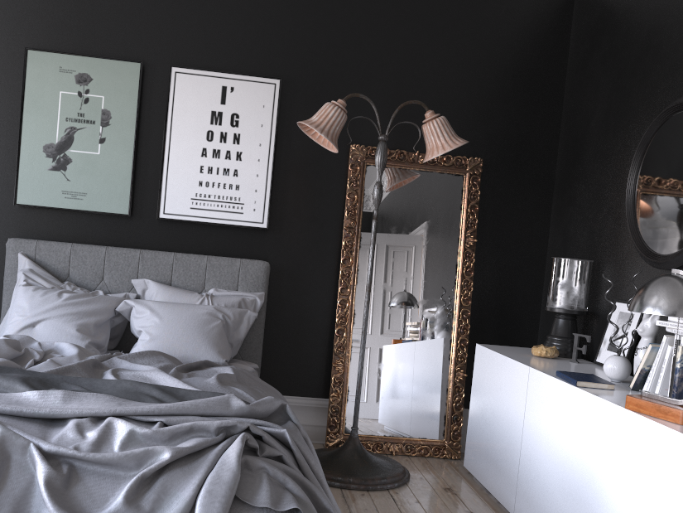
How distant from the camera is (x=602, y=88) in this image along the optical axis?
498 cm

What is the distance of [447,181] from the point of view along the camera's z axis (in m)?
5.42

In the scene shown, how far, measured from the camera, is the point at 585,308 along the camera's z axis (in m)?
4.67

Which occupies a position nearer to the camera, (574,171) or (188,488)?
(188,488)

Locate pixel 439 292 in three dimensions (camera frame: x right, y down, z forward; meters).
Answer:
(0.71, 0.26, 5.36)

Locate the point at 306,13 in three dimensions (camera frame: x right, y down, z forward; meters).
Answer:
(-0.25, -1.73, 5.29)

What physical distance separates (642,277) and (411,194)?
1751 mm

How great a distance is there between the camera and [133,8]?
16.8 ft

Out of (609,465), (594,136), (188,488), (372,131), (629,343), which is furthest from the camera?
(372,131)

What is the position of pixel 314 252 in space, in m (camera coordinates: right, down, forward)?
(-0.20, -0.03, 5.34)

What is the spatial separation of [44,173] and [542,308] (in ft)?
12.2

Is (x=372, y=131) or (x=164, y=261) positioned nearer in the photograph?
(x=164, y=261)

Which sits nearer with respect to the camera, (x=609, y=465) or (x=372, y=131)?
(x=609, y=465)

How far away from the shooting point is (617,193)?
4632 mm

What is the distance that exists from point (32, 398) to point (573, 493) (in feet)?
7.99

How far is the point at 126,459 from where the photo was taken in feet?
8.37

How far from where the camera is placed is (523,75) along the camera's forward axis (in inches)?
217

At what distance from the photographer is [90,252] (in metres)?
4.97

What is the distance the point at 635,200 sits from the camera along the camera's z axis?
14.3 feet

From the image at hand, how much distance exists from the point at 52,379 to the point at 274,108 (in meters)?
2.69

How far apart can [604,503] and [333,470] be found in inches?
72.1

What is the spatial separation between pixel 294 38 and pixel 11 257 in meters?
2.48

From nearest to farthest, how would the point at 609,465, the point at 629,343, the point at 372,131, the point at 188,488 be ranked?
the point at 188,488 < the point at 609,465 < the point at 629,343 < the point at 372,131
